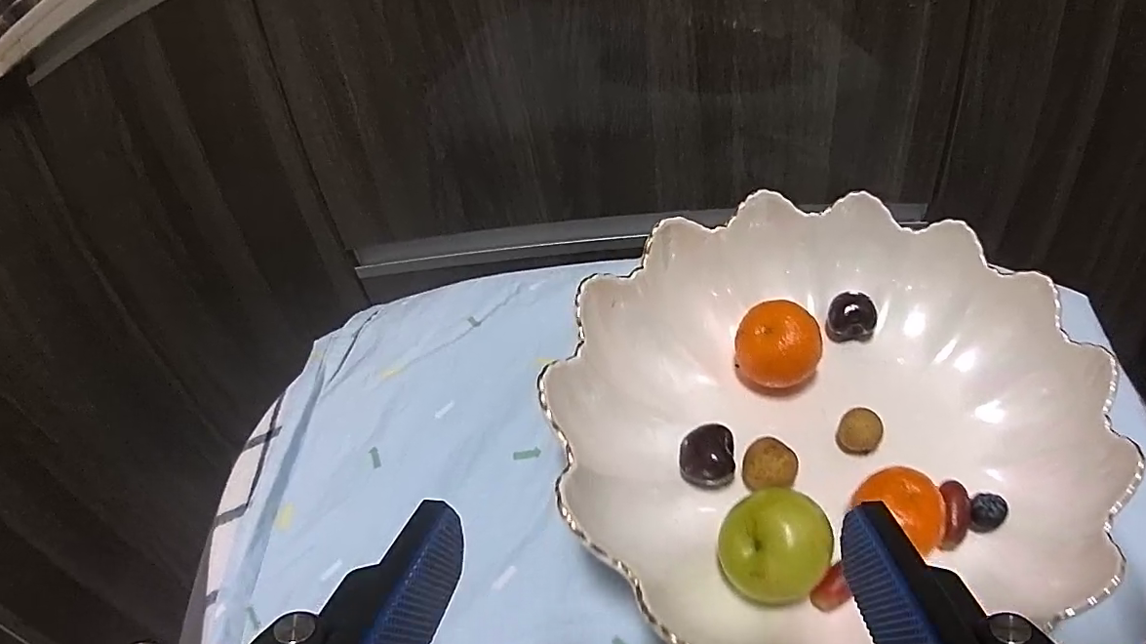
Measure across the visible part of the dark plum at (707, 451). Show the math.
Actual size ≈ 3.1 cm
Opposite edges: (707, 423), (707, 489)
Size in pixels = 489 - 423 = 66 px
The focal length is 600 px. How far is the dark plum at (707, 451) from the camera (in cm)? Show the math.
Depth = focal length × actual size / size in pixels = 600 × 3.1 / 66 = 28.2 cm
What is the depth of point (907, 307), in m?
0.336
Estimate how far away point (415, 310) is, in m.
0.391
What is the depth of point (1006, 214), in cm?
54.2
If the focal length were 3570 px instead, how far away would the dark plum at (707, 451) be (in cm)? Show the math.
Depth = focal length × actual size / size in pixels = 3570 × 3.1 / 66 = 167.7 cm
